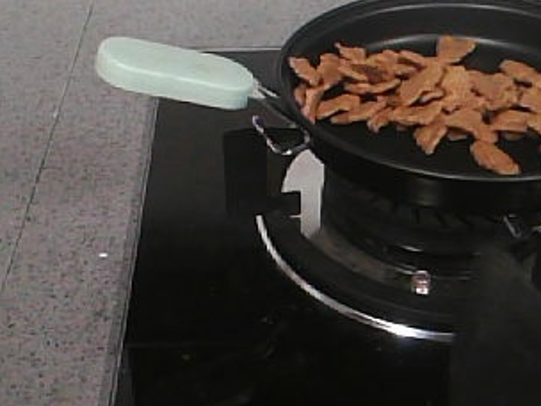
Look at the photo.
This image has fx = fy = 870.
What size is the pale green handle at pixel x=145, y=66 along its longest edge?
Measured along its longest side, the pale green handle at pixel x=145, y=66 is about 7 cm.

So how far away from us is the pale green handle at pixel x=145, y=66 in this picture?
The pale green handle at pixel x=145, y=66 has a depth from the camera of 34 cm.

